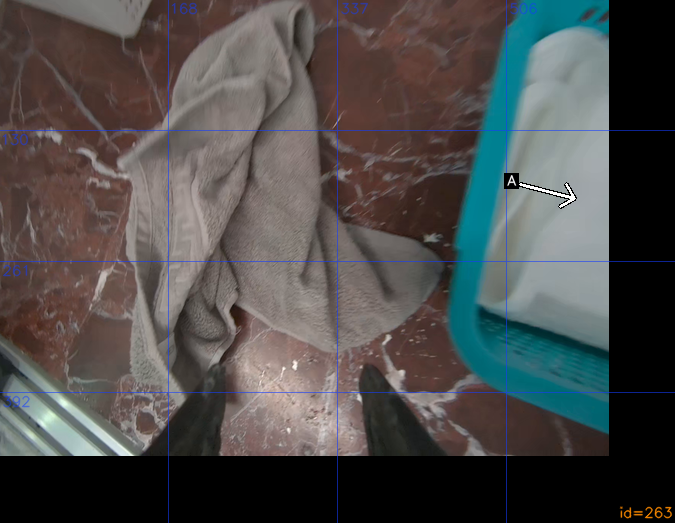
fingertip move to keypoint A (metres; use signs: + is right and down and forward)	[0.184, -0.030, 0.092]
